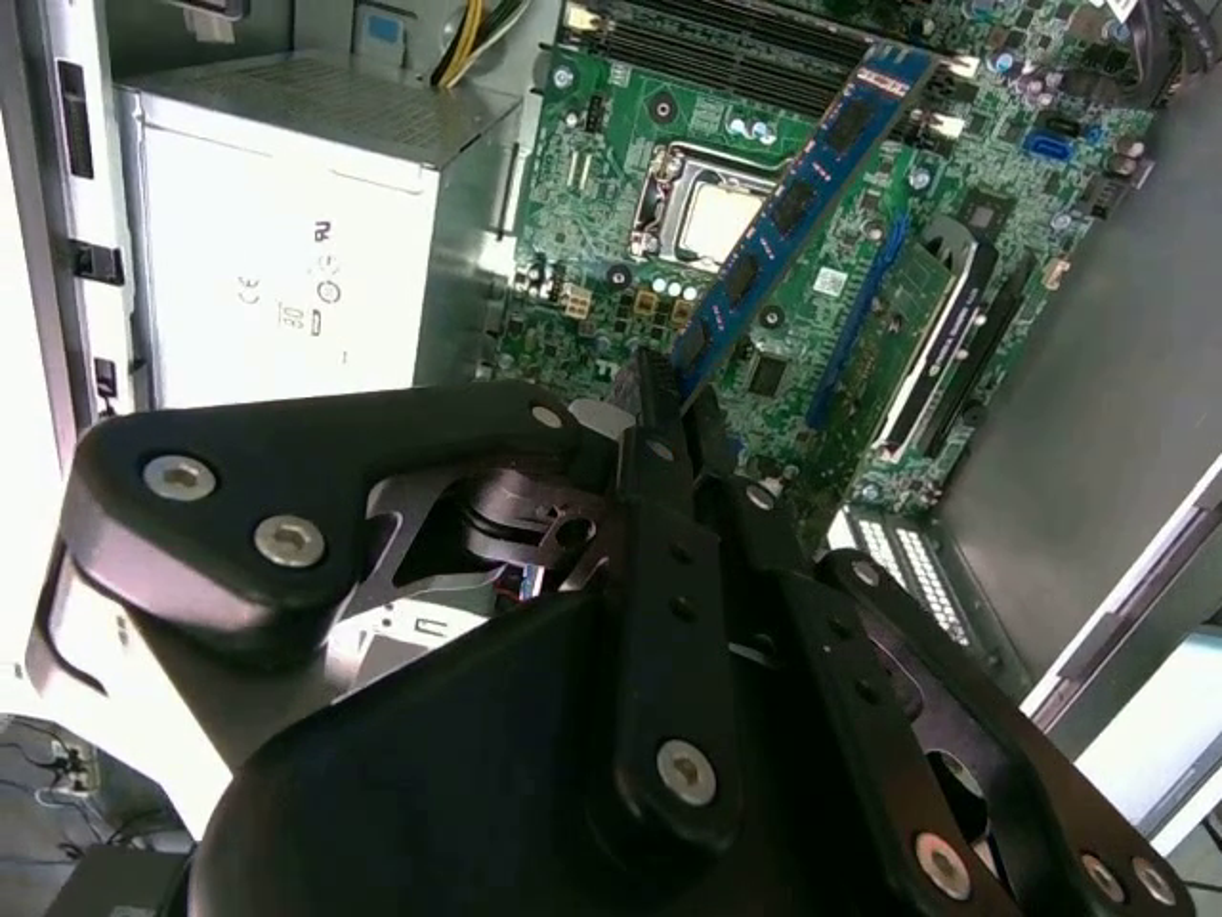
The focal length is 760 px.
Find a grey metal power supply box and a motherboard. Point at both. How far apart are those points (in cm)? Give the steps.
Grey metal power supply box: at (316, 195), depth ≈ 19.8 cm
Motherboard: at (871, 362), depth ≈ 32.2 cm
Gap across the image ≈ 19.1 cm
Depth gap = 32.2 − 19.8 = 12.4 cm
Distance = √(gap across the image² + depth gap²) = √(19.1² + 12.4²) = 22.8 cm
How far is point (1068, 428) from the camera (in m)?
0.317
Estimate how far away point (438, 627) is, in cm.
25.8
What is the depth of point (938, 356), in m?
0.289
